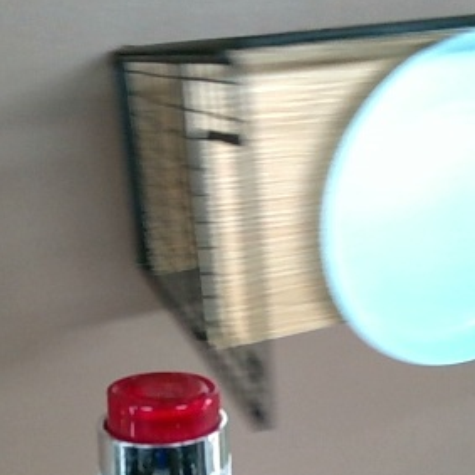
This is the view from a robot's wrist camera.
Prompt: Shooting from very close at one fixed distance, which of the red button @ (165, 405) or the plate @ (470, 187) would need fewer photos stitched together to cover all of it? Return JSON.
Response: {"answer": "the red button"}

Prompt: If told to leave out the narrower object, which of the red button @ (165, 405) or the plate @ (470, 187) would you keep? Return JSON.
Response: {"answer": "the plate"}

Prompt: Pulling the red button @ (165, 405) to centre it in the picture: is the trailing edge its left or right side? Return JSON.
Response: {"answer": "left"}

